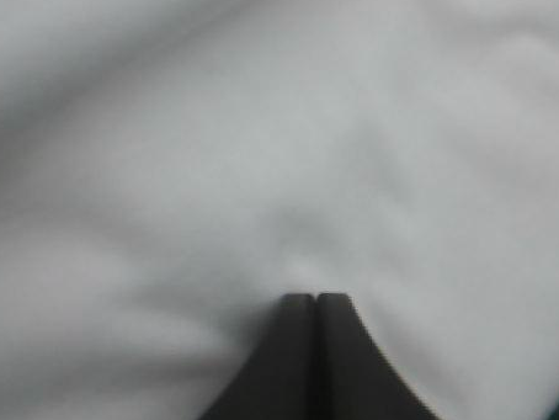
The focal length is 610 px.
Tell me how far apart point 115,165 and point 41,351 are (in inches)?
1.29

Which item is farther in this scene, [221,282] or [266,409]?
[221,282]

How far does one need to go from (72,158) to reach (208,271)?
0.031m

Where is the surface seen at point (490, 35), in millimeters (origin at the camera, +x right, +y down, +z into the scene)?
(56, -46, 156)

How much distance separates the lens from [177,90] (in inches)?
4.71

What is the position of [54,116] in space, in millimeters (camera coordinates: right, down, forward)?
(-40, -17, 112)

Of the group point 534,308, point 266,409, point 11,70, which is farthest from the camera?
point 534,308

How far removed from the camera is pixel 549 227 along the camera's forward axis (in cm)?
15.2

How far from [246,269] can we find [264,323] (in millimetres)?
11

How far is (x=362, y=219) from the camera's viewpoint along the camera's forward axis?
0.131 m

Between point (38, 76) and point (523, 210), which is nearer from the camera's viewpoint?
point (38, 76)

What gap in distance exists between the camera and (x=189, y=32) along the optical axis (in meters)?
0.126

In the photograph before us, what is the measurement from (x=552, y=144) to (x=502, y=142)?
1.7 cm

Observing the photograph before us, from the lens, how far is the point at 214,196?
0.115 metres

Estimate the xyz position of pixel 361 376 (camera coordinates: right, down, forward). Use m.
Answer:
(0.012, 0.023, 0.087)

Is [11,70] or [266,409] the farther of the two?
[11,70]

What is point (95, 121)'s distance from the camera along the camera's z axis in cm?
11.3

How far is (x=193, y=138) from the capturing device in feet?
0.383

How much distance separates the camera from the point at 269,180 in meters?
0.121

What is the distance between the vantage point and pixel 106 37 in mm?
116

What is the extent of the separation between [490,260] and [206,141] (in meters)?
0.074

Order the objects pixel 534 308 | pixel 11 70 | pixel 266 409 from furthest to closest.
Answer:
1. pixel 534 308
2. pixel 11 70
3. pixel 266 409

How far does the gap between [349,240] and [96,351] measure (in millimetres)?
54
